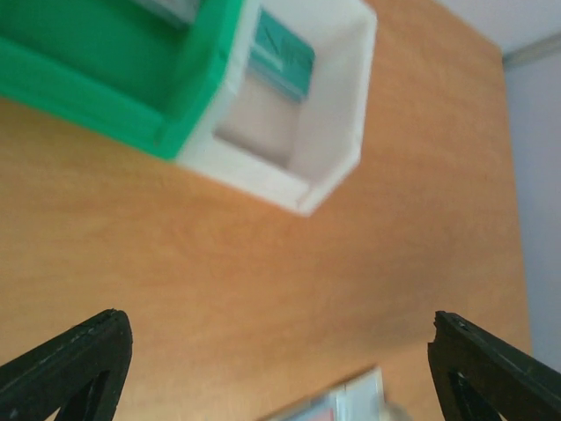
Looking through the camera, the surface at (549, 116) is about 66 cm away.
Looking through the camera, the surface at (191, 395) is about 25 cm away.
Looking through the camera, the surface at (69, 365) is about 7 cm away.
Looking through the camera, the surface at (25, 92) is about 17 cm away.
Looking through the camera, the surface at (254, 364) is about 28 cm away.
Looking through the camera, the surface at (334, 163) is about 27 cm away.
